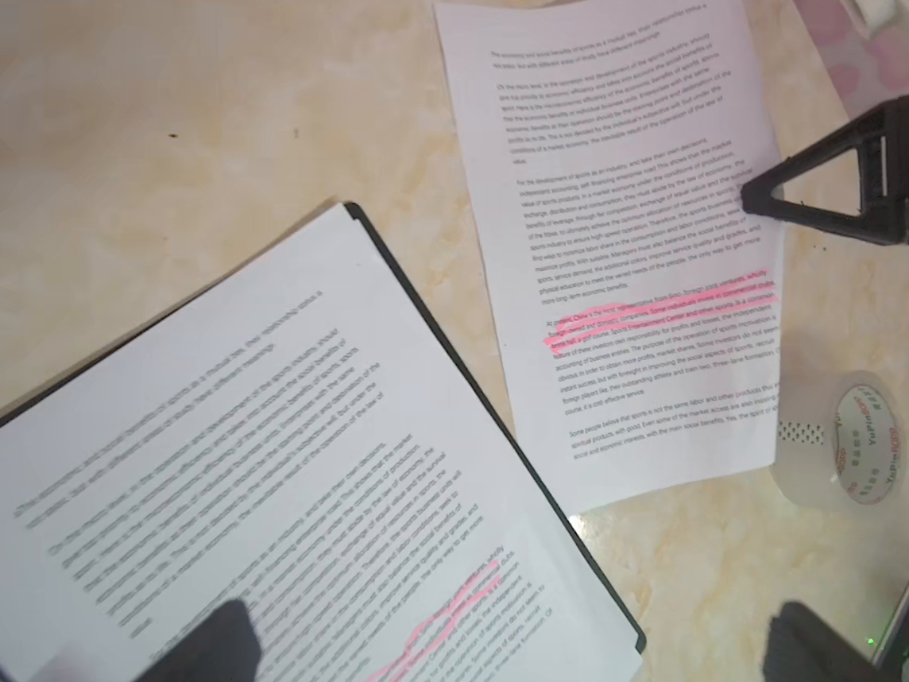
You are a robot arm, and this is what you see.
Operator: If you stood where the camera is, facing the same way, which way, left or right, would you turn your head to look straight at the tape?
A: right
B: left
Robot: A
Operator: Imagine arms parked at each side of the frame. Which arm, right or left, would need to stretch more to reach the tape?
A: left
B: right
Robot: A
